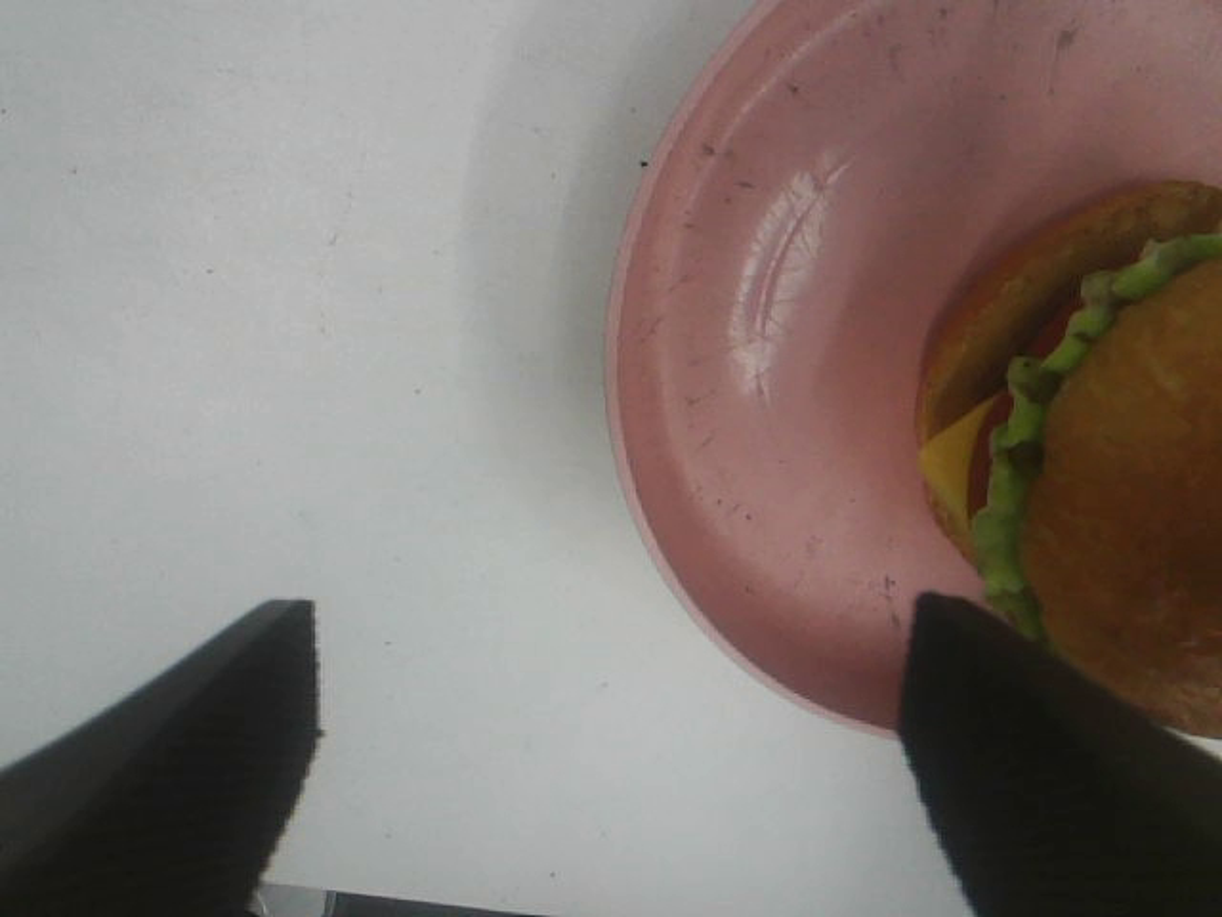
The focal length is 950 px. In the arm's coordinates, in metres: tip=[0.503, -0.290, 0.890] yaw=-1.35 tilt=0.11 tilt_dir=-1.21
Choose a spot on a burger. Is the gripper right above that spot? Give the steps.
Burger: at (1127, 440)
Going straight down, the gripper lands at: (544, 361)
Offset right in the image ≈ 0.103 m
Offset up in the image ≈ 0.009 m, ignoring height (the point only appears below the landing spot because of the viewpoint)
Image right, in the arm's axes = (cos(yaw), sin(yaw)) = (cos(-1.35), sin(-1.35)) = (0.219, -0.976)
Image up, in the arm's axes = (-sin(yaw), cos(yaw)) = (0.976, 0.219)
Move = offset right × image right + offset up × image up = 0.103 × (0.219, -0.976) + 0.009 × (0.976, 0.219) = (0.031, -0.099) m
New position = tip + move = (0.503, -0.290) + (0.031, -0.099) = (0.534, -0.389) m
Length of the move = √(0.031² + (-0.099)²) = 0.104 m
Lined up (within 0.02 m)? 0.104 ≥ 0.02, so no
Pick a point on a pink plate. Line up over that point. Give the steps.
Pink plate: at (764, 383)
Going straight down, the gripper lands at: (544, 361)
Offset right in the image ≈ 0.057 m
Offset up in the image ≈ -0.005 m
Image right, in the arm's axes = (cos(yaw), sin(yaw)) = (cos(-1.35), sin(-1.35)) = (0.219, -0.976)
Image up, in the arm's axes = (-sin(yaw), cos(yaw)) = (0.976, 0.219)
Move = offset right × image right + offset up × image up = 0.057 × (0.219, -0.976) + (-0.005) × (0.976, 0.219) = (0.008, -0.057) m
New position = tip + move = (0.503, -0.290) + (0.008, -0.057) = (0.511, -0.347) m
Length of the move = √(0.008² + (-0.057)²) = 0.058 m
Lined up already (within 0.02 m)? 0.058 ≥ 0.02, so no
